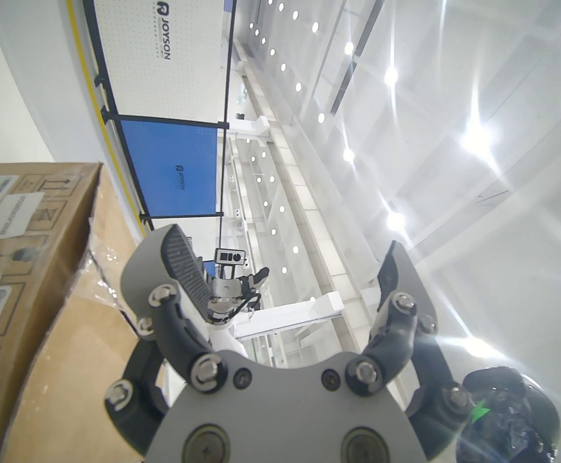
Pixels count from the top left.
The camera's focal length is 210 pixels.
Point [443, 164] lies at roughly 379 cm from the camera.
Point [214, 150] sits 238 cm from the camera.
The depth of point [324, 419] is 5 cm.
